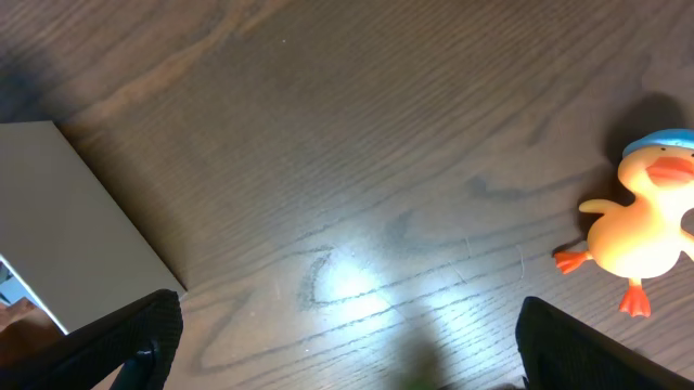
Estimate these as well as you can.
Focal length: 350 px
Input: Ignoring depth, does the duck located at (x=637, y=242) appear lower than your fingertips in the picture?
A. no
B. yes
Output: A
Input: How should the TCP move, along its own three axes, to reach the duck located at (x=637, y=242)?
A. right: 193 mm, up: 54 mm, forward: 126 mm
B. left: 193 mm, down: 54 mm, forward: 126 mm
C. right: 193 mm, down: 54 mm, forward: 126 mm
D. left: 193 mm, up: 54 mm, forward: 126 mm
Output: C
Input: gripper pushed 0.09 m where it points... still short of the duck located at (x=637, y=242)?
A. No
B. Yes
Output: B
